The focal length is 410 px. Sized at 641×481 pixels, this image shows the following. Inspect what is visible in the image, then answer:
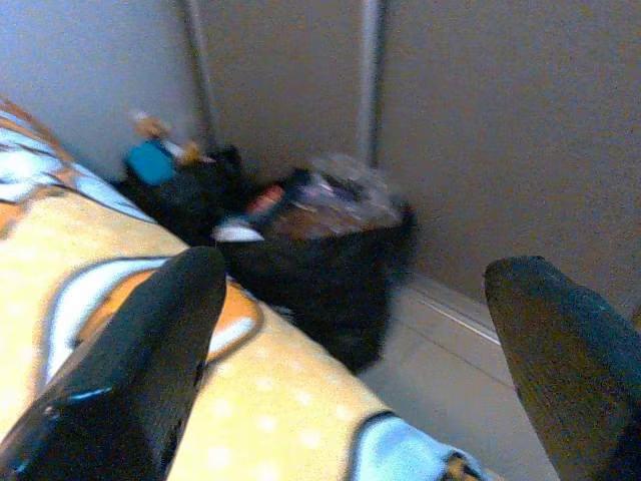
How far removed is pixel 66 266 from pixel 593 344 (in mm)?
305

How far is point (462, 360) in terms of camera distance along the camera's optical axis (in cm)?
98.6

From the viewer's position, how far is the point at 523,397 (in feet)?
0.289

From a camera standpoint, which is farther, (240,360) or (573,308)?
(240,360)

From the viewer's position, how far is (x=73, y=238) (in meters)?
0.307

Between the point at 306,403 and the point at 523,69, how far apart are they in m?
0.706

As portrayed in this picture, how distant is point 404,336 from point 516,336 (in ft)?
3.273

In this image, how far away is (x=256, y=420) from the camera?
206 millimetres

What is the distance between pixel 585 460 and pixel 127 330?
0.078 meters

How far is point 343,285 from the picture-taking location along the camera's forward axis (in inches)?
35.13

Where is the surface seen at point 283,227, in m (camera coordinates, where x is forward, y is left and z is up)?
(0.943, 0.091, 0.030)

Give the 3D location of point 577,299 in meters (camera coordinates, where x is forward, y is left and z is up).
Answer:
(0.076, -0.047, -0.011)

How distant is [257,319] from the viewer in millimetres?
285

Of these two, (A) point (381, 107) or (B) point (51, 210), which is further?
(A) point (381, 107)

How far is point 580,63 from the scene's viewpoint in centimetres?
63.9

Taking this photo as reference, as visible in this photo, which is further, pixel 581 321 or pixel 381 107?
pixel 381 107

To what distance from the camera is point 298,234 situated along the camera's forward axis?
0.911m

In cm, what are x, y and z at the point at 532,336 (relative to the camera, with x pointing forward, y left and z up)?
(8.3, -4.3, -1.9)

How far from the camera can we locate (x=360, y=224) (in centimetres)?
89.7

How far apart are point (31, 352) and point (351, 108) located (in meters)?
0.870

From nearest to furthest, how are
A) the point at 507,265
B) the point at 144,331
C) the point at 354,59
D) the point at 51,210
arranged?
the point at 144,331 < the point at 507,265 < the point at 51,210 < the point at 354,59

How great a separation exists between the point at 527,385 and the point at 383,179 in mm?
884

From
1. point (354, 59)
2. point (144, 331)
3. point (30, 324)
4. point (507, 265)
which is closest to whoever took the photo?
point (144, 331)
